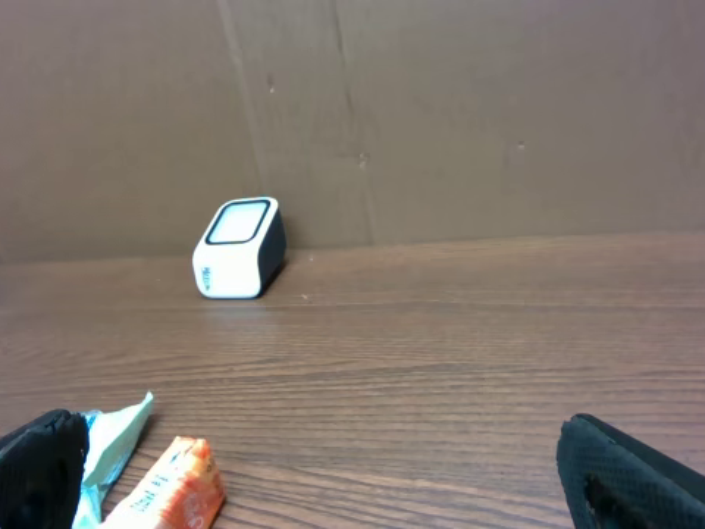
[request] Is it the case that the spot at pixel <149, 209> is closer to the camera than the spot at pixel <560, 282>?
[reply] no
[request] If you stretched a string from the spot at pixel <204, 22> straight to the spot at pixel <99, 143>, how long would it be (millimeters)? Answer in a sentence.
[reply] The straight-line distance between the spot at pixel <204, 22> and the spot at pixel <99, 143> is 267 mm.
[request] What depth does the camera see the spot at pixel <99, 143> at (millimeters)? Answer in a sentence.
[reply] In camera coordinates, the spot at pixel <99, 143> has a depth of 710 mm.
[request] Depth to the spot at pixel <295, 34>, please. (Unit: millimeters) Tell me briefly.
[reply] The depth of the spot at pixel <295, 34> is 561 mm.
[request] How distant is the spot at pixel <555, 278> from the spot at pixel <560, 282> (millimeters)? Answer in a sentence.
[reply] distance from the spot at pixel <560, 282> to the spot at pixel <555, 278> is roughly 9 mm
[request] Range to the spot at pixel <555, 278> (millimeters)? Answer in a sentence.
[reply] The camera is separated from the spot at pixel <555, 278> by 497 mm.
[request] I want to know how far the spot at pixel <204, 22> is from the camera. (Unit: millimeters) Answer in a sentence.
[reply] The estimated depth of the spot at pixel <204, 22> from the camera is 583 mm.
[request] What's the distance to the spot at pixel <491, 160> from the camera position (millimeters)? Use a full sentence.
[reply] The distance between the camera and the spot at pixel <491, 160> comes out to 570 mm.
